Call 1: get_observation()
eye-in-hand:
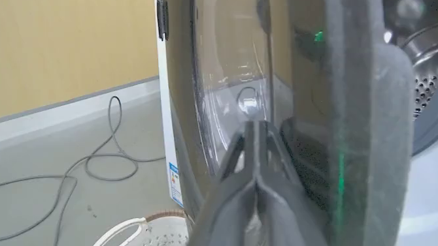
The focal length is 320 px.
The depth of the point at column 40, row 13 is 0.940 m.
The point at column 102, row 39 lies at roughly 1.089 m from the camera.
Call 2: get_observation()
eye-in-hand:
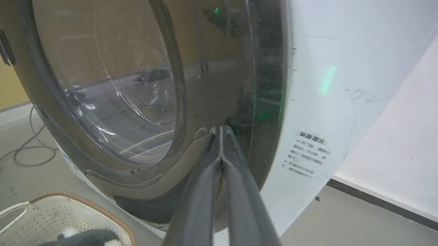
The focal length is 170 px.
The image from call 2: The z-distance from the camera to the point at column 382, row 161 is 0.592 m.
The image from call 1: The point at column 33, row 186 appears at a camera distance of 0.875 m.
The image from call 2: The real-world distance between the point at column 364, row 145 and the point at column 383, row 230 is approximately 0.349 m.
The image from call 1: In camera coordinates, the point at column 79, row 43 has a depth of 1.049 m.
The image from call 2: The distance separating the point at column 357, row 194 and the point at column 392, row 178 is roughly 0.149 m.
